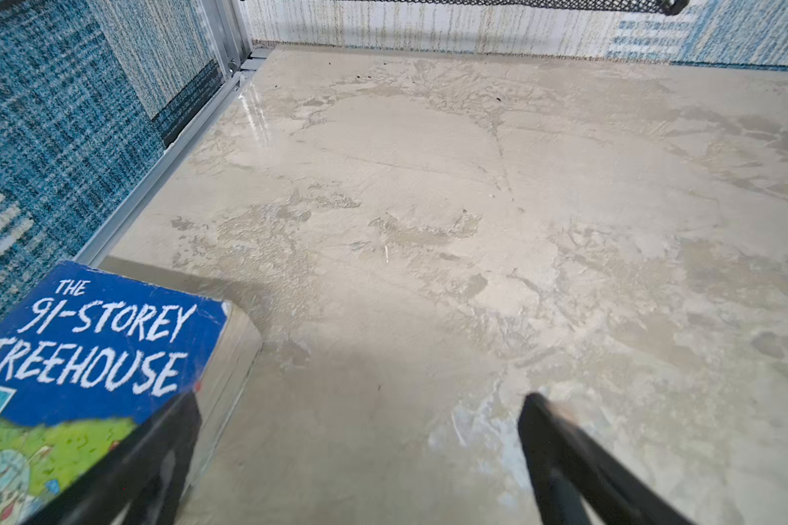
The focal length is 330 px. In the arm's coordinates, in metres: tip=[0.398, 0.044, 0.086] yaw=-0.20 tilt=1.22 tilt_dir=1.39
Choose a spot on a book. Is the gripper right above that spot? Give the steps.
Book: at (105, 344)
Spot straight below the gripper: (361, 464)
Offset right in the image ≈ -0.118 m
Offset up in the image ≈ 0.041 m
Image right, in the arm's axes = (cos(yaw), sin(yaw)) = (cos(-0.20), sin(-0.20)) = (0.980, -0.199)
Image up, in the arm's axes = (-sin(yaw), cos(yaw)) = (0.199, 0.980)
Move = offset right · image right + offset up · image up = -0.118 · (0.980, -0.199) + 0.041 · (0.199, 0.980) = (-0.107, 0.064) m
New position = tip + move = (0.398, 0.044) + (-0.107, 0.064) = (0.291, 0.108) m
Distance to move = √((-0.107)² + 0.064²) = 0.125 m
Lined up (within 0.02 m)? 0.125 ≥ 0.02, so no
